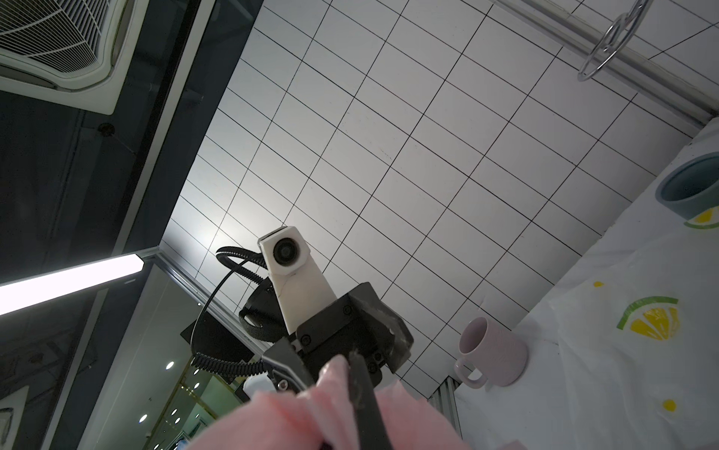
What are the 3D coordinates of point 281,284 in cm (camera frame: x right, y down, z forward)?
(-6.1, 4.9, 22.3)

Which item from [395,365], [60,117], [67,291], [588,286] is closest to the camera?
[395,365]

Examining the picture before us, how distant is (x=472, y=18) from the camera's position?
0.562 metres

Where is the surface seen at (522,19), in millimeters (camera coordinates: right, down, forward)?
(369, -408, 535)

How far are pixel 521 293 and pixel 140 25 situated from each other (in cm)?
189.6

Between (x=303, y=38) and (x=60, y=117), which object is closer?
(x=303, y=38)

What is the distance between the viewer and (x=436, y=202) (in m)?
0.624

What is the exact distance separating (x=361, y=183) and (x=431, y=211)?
189 millimetres

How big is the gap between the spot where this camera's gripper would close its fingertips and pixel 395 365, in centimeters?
11.5

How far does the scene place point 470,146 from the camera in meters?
0.595

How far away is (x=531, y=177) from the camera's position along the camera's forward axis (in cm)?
57.3

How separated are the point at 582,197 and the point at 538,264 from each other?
0.537 feet

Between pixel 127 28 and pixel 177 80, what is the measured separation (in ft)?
0.929

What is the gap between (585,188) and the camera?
1.803ft

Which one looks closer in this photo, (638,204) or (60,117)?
(638,204)

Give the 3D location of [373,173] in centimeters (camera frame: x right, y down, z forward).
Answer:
(6.1, -12.3, 64.7)

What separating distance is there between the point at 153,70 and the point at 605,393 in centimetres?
223.2

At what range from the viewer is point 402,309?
670mm

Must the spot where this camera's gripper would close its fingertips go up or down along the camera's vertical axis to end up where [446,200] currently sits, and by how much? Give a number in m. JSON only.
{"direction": "up", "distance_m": 0.105}

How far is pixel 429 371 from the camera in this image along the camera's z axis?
67.4cm

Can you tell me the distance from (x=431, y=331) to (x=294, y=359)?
1.893ft

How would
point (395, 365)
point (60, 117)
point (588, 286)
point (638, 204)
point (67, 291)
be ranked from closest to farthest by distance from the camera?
point (395, 365), point (588, 286), point (638, 204), point (67, 291), point (60, 117)

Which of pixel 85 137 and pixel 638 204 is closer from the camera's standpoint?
pixel 638 204

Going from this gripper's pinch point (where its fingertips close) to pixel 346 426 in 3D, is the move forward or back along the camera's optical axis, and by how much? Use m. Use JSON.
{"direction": "back", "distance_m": 0.033}

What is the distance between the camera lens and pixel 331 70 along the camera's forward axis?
2.097ft

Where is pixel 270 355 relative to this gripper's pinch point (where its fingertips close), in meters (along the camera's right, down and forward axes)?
(-0.058, 0.038, 0.088)

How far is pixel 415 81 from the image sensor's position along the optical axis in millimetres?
602
